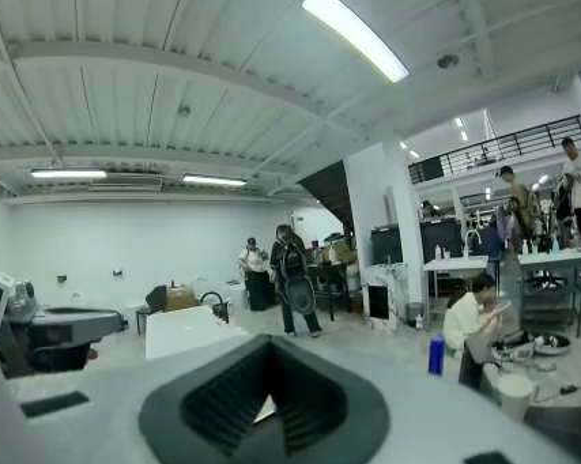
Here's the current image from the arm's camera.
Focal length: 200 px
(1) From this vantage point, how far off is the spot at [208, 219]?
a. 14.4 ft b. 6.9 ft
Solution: a
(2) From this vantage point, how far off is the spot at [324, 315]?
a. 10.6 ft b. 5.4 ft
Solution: a
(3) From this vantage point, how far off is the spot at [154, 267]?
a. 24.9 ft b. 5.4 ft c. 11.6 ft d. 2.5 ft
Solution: c
